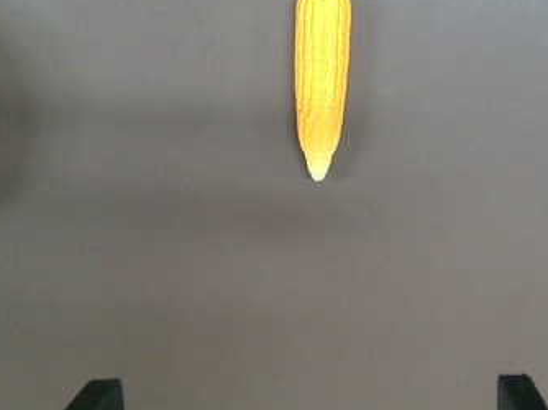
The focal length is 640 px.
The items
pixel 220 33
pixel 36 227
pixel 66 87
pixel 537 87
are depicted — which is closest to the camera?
pixel 537 87

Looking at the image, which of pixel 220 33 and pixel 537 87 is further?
pixel 220 33

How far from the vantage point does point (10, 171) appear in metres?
0.702

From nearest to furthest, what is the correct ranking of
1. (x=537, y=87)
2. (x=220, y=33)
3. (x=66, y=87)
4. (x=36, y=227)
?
(x=537, y=87) < (x=220, y=33) < (x=66, y=87) < (x=36, y=227)

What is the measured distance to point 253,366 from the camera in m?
0.717

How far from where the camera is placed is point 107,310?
0.729 meters

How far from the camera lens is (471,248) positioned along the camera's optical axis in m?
0.635

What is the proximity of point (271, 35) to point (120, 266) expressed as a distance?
296mm

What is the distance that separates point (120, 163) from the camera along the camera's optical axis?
67.7 cm

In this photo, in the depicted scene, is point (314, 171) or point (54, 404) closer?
point (314, 171)

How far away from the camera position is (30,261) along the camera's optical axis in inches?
28.69

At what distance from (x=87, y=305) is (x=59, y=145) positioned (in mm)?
179

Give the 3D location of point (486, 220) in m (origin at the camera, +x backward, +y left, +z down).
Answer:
(-0.624, -0.215, 0.016)

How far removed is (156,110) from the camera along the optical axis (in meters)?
0.654

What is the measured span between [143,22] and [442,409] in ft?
1.681

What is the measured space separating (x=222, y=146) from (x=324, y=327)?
8.66 inches

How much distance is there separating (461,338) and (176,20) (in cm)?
43.8

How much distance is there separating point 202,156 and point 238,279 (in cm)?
13.7

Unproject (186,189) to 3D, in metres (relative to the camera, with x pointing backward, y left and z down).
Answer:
(-0.672, 0.088, -0.017)

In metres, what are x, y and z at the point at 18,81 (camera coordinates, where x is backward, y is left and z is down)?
(-0.671, 0.257, -0.127)

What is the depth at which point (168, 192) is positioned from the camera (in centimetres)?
67.7

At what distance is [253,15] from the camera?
60.9cm

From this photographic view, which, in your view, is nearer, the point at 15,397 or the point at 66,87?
the point at 66,87
